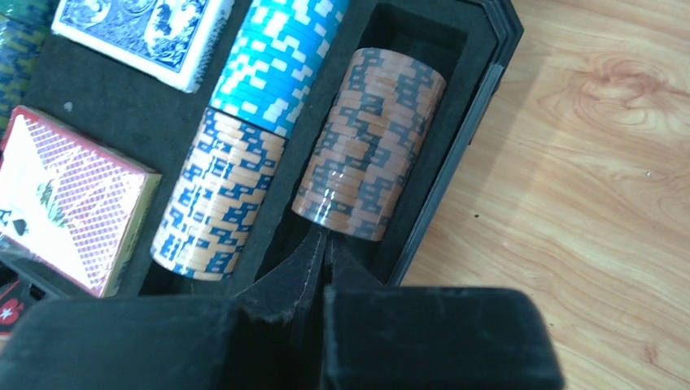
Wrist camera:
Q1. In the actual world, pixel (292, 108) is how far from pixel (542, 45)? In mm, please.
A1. 132 mm

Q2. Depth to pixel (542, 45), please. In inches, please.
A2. 6.9 in

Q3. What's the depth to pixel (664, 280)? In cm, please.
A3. 15.9 cm

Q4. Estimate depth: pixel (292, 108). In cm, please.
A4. 14.4 cm

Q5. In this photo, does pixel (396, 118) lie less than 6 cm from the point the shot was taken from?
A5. No

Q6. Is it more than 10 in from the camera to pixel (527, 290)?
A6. No

